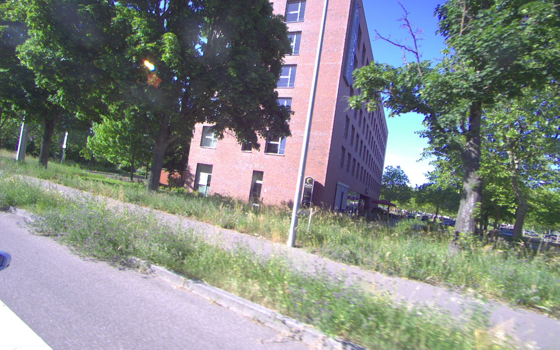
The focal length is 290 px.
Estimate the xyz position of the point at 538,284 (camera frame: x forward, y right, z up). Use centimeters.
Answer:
(537, 480, -183)

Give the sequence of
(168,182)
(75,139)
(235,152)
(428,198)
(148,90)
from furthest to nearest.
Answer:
(428,198), (75,139), (168,182), (235,152), (148,90)

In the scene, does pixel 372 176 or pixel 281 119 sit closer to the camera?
pixel 281 119

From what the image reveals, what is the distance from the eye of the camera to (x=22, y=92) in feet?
50.8

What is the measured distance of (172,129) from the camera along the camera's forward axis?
12.1m

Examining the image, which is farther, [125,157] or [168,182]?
[168,182]

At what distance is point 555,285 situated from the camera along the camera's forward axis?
5.05 meters

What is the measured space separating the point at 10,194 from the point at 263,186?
65.0 feet

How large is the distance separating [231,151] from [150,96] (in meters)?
18.9

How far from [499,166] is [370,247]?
51.4ft

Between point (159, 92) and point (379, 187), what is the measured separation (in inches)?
2732

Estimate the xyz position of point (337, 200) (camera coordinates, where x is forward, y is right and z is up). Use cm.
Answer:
(2885, 565, -174)

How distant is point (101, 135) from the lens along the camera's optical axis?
2887 centimetres

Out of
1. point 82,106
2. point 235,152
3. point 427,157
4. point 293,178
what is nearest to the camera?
point 82,106

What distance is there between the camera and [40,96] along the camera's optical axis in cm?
1555

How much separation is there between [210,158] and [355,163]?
59.7 feet

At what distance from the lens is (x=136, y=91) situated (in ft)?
30.4

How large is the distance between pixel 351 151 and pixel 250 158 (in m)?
12.3

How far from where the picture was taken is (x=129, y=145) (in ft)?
98.8

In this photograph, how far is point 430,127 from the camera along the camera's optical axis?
735 centimetres

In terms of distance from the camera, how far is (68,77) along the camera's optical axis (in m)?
9.77

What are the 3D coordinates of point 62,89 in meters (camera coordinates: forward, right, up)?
(11.02, -8.38, 3.46)

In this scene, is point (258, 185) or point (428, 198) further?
point (428, 198)
